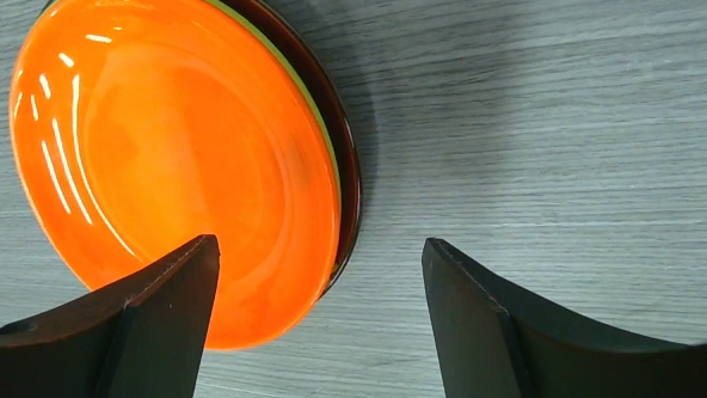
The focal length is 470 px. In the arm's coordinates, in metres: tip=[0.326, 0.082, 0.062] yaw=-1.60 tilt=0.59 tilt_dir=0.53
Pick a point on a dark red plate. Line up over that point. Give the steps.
Dark red plate: pixel (345, 148)
Spot straight below the gripper: (332, 226)
Gap right in the image ≈ 0.001 m
Gap up in the image ≈ 0.025 m
Image right, in the arm's axes = (cos(yaw), sin(yaw)) = (cos(-1.60), sin(-1.60)) = (-0.029, -1.000)
Image up, in the arm's axes = (-sin(yaw), cos(yaw)) = (1.000, -0.029)
Move = gap right × image right + gap up × image up = 0.001 × (-0.029, -1.000) + 0.025 × (1.000, -0.029) = (0.025, -0.002) m
Target = tip + move = (0.326, 0.082) + (0.025, -0.002) = (0.351, 0.080) m
Length of the move = √(0.025² + (-0.002)²) = 0.025 m
Lined up before the move (within 0.02 m)? 0.025 ≥ 0.02, so no
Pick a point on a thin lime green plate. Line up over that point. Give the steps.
Thin lime green plate: pixel (308, 100)
Spot straight below the gripper: (332, 226)
Gap right in the image ≈ -0.009 m
Gap up in the image ≈ 0.043 m
Image right, in the arm's axes = (cos(yaw), sin(yaw)) = (cos(-1.60), sin(-1.60)) = (-0.029, -1.000)
Image up, in the arm's axes = (-sin(yaw), cos(yaw)) = (1.000, -0.029)
Move = gap right × image right + gap up × image up = -0.009 × (-0.029, -1.000) + 0.043 × (1.000, -0.029) = (0.043, 0.008) m
Target = tip + move = (0.326, 0.082) + (0.043, 0.008) = (0.369, 0.090) m
Length of the move = √(0.043² + 0.008²) = 0.044 m
Lined up before the move (within 0.02 m)? 0.044 ≥ 0.02, so no
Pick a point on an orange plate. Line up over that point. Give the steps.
Orange plate: pixel (171, 154)
Spot straight below the gripper: (332, 226)
Gap right in the image ≈ -0.076 m
Gap up in the image ≈ 0.012 m
Image right, in the arm's axes = (cos(yaw), sin(yaw)) = (cos(-1.60), sin(-1.60)) = (-0.029, -1.000)
Image up, in the arm's axes = (-sin(yaw), cos(yaw)) = (1.000, -0.029)
Move = gap right × image right + gap up × image up = -0.076 × (-0.029, -1.000) + 0.012 × (1.000, -0.029) = (0.014, 0.076) m
Target = tip + move = (0.326, 0.082) + (0.014, 0.076) = (0.340, 0.158) m
Length of the move = √(0.014² + 0.076²) = 0.077 m
Lined up before the move (within 0.02 m)? 0.077 ≥ 0.02, so no
